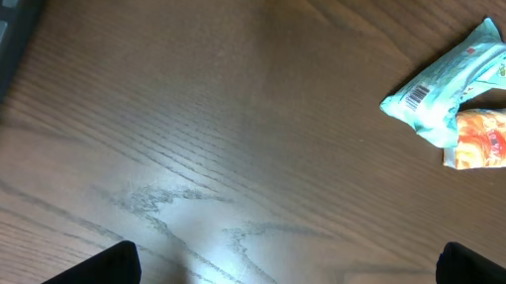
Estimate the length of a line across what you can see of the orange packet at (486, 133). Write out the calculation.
Actual size ≈ 5.3 cm
Endpoints: (486, 110), (488, 167)
Apparent size = sqrt((488 - 486)^2 + (167 - 110)^2) = 57 px
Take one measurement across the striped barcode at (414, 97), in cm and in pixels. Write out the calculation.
Actual size ≈ 2.1 cm
Endpoints: (408, 106), (423, 86)
Apparent size = sqrt((423 - 408)^2 + (106 - 86)^2) = 25 px
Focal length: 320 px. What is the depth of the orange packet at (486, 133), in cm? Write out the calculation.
Distance from the camera = focal length * actual size / apparent size = 320 * 5.3 / 57 = 29.8 cm
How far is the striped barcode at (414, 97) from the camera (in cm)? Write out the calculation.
Distance from the camera = focal length * actual size / apparent size = 320 * 2.1 / 25 = 26.9 cm
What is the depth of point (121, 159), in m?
0.28
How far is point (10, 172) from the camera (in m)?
0.27
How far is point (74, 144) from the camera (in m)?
0.28
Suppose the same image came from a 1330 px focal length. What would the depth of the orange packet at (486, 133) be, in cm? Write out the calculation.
Distance from the camera = focal length * actual size / apparent size = 1330 * 5.3 / 57 = 123.7 cm
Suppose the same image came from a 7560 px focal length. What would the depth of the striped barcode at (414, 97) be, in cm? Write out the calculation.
Distance from the camera = focal length * actual size / apparent size = 7560 * 2.1 / 25 = 635.0 cm
